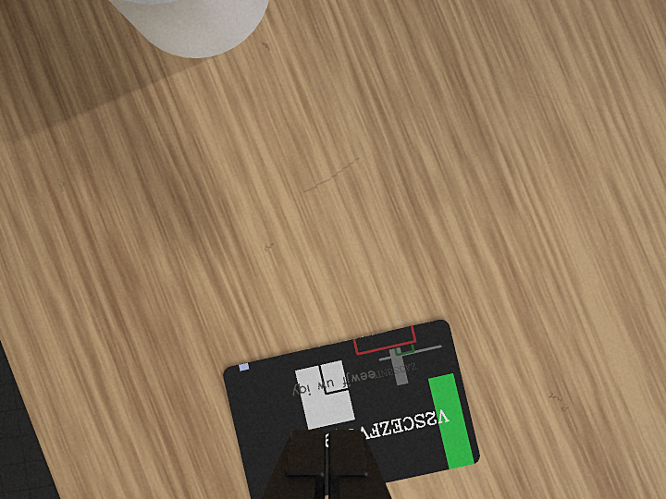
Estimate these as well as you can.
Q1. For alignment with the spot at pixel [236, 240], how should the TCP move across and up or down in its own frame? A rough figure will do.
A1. left by 34 millimeters, up by 54 millimeters

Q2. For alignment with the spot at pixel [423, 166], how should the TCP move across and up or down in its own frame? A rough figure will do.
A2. right by 36 millimeters, up by 81 millimeters

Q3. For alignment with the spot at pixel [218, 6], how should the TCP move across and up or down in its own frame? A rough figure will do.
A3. left by 35 millimeters, up by 131 millimeters

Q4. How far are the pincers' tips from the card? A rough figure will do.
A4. 59 millimeters

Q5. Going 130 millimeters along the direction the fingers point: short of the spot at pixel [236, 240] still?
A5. no

